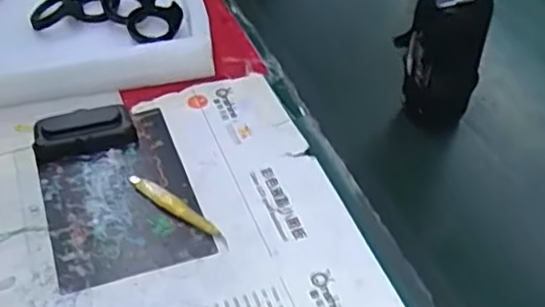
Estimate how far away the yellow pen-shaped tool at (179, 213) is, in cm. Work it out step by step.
Opposite edges: (128, 178), (225, 240)
True span across the line of sight ≈ 11.1 cm
Span in the image = sqrt((225 - 128)^2 + (240 - 178)^2) = 115 px
Focal length ≈ 640 px
Depth = focal length * true span / span in the image = 640 * 11.1 / 115 = 61.8 cm
